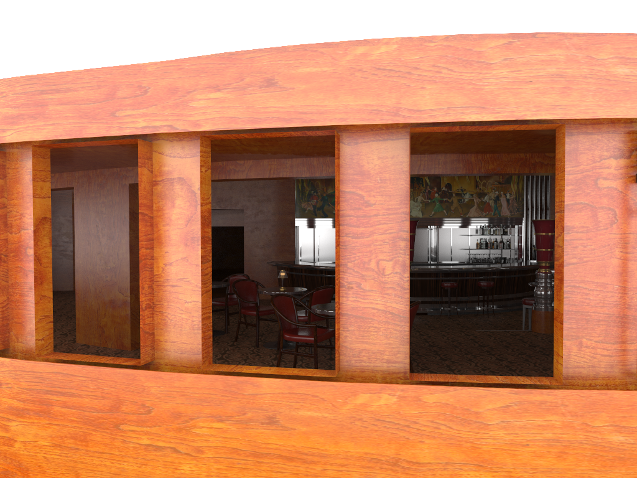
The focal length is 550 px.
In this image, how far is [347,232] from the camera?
3.35 m

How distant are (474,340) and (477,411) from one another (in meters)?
4.48

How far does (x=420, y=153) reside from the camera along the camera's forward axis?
18.3 feet

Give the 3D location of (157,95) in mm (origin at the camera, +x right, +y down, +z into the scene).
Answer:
(-978, -919, 3356)

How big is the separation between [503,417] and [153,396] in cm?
208

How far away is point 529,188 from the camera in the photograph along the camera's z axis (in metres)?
14.9

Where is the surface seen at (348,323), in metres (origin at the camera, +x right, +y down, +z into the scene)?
(0.18, 0.47, 3.36)

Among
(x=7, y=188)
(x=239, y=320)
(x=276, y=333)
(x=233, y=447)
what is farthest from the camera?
(x=276, y=333)

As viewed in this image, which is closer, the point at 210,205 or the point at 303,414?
the point at 303,414

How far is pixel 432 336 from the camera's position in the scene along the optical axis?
767 centimetres

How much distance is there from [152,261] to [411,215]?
39.9 feet

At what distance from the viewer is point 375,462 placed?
10.3 ft

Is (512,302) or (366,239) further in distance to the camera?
(512,302)

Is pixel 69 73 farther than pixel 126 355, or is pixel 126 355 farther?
pixel 126 355

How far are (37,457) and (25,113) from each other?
2297mm

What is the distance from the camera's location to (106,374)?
3525 millimetres

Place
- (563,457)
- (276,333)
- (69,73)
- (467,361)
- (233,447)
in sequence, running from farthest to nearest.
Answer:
1. (276,333)
2. (467,361)
3. (69,73)
4. (233,447)
5. (563,457)

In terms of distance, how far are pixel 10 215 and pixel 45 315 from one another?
812 millimetres

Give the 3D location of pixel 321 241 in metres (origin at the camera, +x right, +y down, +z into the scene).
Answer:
(0.08, -0.15, 15.47)

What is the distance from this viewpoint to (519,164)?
5599 millimetres

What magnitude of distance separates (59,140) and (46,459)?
2161mm

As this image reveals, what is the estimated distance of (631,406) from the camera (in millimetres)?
2984

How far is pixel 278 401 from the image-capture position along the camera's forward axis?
324cm
